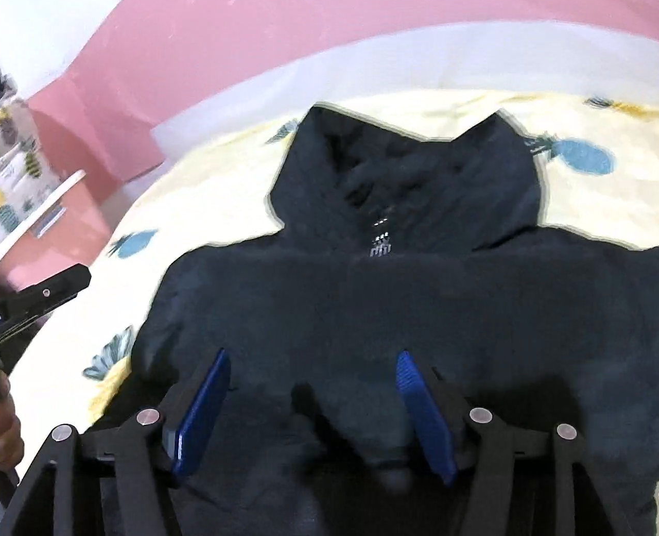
[request] Judging from the image, how far is pixel x=401, y=151 from the pink stand at x=65, y=232, in millimetres?
[reply] They're about 826 mm apart.
[request] How far is the pink stand at x=65, y=232 from me, looking through this camera, in millimetres?
[reply] Approximately 624 mm.
[request] How far back is pixel x=518, y=111 relative to pixel x=244, y=362, as seen by the camera, in millimetres?
[reply] Pixel x=518, y=111 is 246 mm farther back.
[request] Compare pixel x=401, y=151 with pixel x=427, y=94: which one is closer to the camera?
[reply] That would be pixel x=401, y=151.
[request] Of pixel x=534, y=396 and pixel x=350, y=388, which is a longer way from the camera?
[reply] Looks like pixel x=350, y=388.
